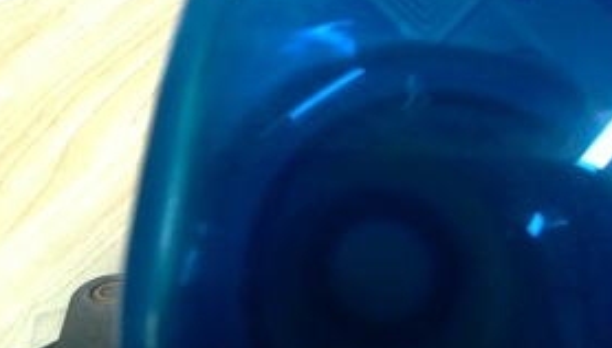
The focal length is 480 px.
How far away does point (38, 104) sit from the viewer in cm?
24.7

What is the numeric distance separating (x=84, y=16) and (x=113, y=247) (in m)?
0.139

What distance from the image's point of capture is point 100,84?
0.252 m

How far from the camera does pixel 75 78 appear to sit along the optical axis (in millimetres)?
254

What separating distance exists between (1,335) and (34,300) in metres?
0.021

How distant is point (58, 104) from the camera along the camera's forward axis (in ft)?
0.812

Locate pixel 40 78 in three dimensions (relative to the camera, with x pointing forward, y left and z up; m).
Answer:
(0.253, 0.145, 0.053)

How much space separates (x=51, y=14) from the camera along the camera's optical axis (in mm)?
269

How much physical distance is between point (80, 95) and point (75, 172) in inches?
1.76

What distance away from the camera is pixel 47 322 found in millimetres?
206

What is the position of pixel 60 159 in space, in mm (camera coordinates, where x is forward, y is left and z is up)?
(236, 126, 7)

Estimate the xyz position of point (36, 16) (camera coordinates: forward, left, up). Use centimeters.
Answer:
(26.8, 15.6, 9.1)

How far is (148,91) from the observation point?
252 millimetres

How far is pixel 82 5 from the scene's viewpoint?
0.890ft

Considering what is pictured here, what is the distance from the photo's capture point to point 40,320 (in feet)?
0.677
